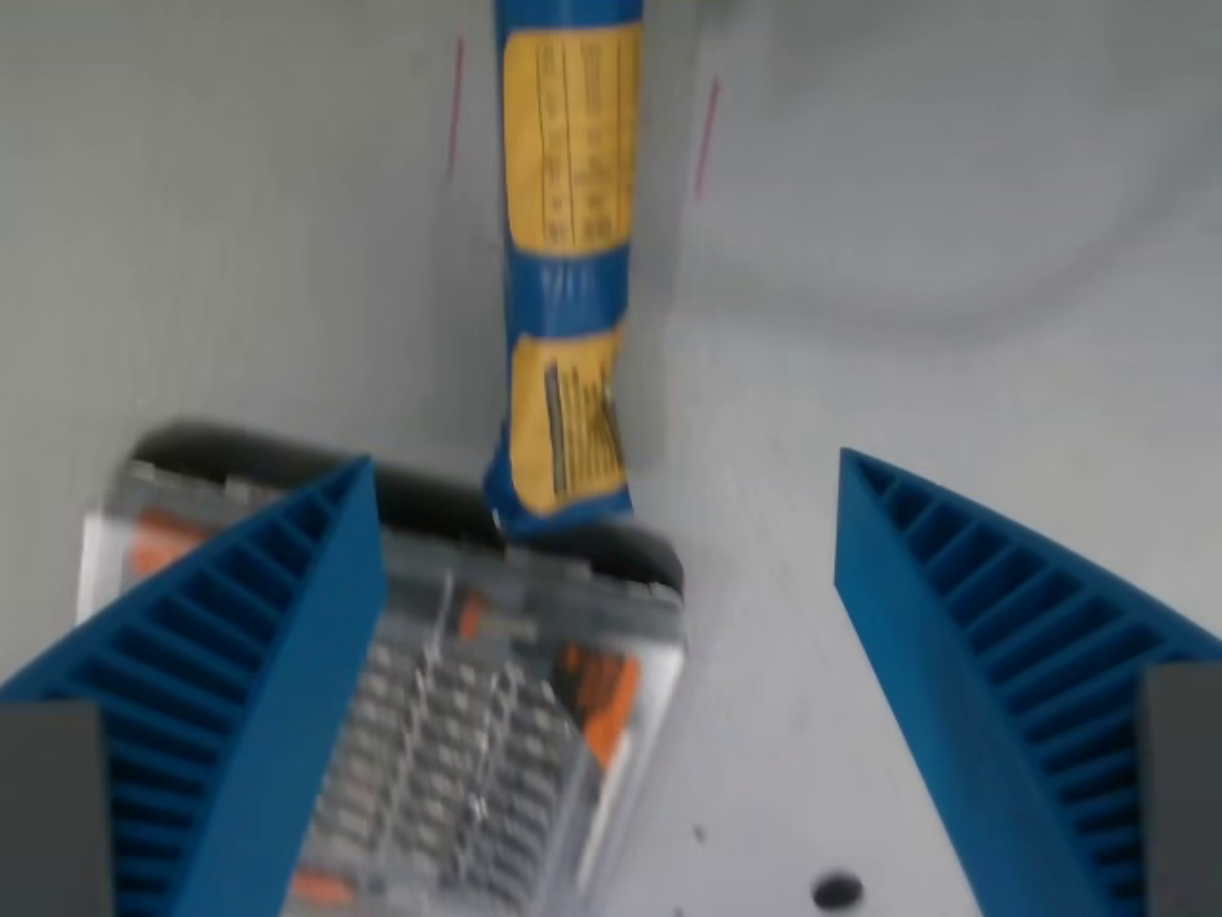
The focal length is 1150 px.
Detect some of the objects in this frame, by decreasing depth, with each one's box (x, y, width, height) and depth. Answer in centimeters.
1. clear plastic case: [80, 464, 604, 453], 35.2 cm
2. blue and yellow tube: [485, 0, 157, 535], 25.9 cm

